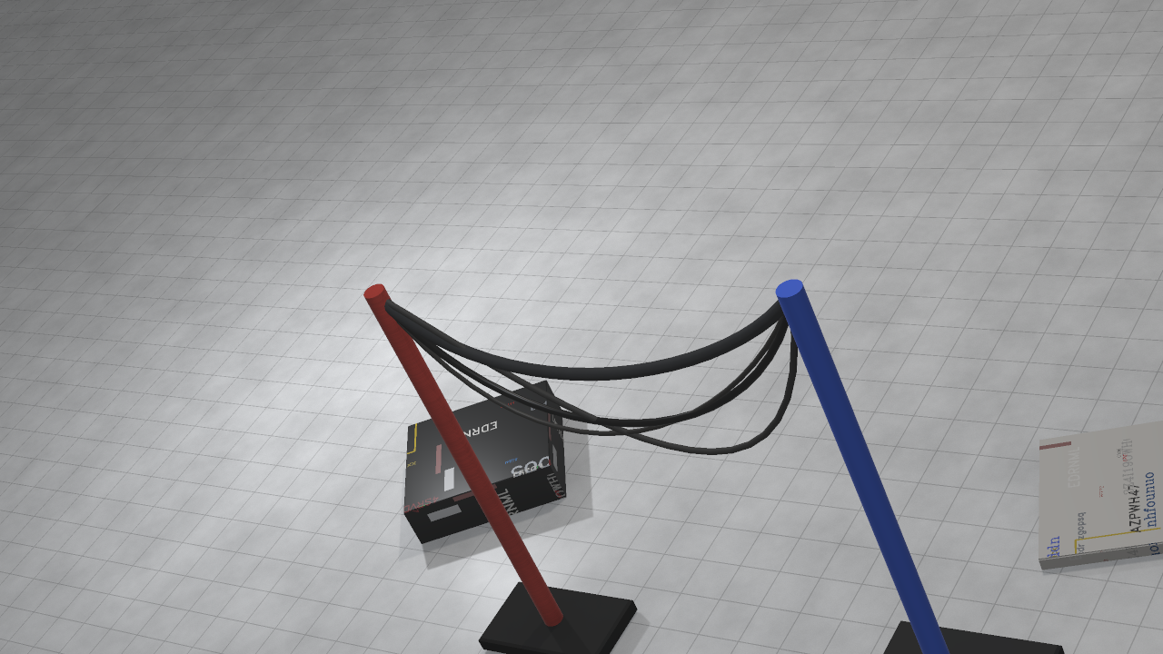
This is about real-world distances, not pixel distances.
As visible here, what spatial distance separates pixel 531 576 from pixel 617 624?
8.0 centimetres

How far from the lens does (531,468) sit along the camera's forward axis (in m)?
1.808

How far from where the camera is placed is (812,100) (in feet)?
7.182

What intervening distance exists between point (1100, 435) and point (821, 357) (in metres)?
0.425

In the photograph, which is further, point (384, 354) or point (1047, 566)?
point (384, 354)

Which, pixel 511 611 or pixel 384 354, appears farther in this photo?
pixel 384 354

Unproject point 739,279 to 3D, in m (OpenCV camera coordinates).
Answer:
(0.152, -0.046, 1.985)

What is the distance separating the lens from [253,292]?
2318 millimetres

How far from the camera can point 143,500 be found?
2.073 m

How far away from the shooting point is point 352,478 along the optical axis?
6.458 feet

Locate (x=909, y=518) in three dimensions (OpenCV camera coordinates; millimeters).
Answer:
(261, 152, 1642)

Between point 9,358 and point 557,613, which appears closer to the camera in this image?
point 557,613

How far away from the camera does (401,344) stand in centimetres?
150.9

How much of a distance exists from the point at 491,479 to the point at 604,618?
0.689 ft

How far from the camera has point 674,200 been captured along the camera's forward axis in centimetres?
213.8

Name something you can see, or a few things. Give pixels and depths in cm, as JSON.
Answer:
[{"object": "box", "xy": [502, 453], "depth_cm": 184.0}]

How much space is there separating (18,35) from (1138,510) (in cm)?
220.5

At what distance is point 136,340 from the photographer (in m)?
2.333
